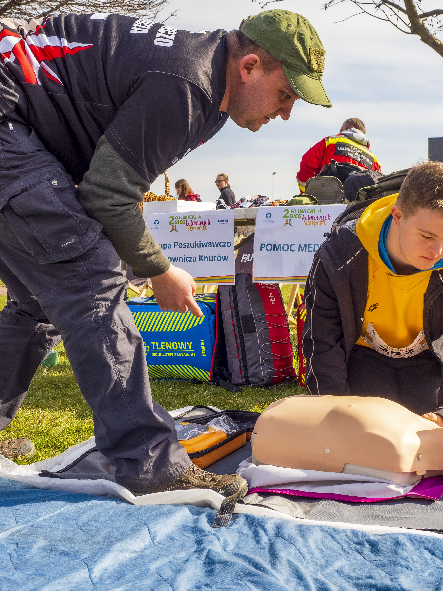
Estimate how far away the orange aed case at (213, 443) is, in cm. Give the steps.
Edges: (178, 441), (249, 428)
Physical span ~ 29.8 cm
Span in the image = sqrt((249 - 178)**2 + (441 - 428)**2) = 72 px
Focal length ~ 610 px
Depth = focal length * physical span / span in the image = 610 * 29.8 / 72 = 252.5 cm
